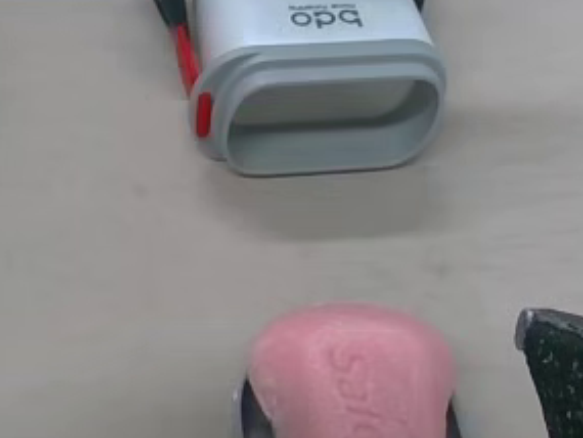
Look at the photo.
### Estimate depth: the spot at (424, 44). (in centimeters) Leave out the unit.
22.9

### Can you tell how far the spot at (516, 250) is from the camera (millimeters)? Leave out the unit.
245

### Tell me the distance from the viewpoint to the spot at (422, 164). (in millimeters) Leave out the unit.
262

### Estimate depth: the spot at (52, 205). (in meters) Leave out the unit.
0.231

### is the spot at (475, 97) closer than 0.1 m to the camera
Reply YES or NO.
NO

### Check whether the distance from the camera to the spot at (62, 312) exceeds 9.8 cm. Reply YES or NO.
YES

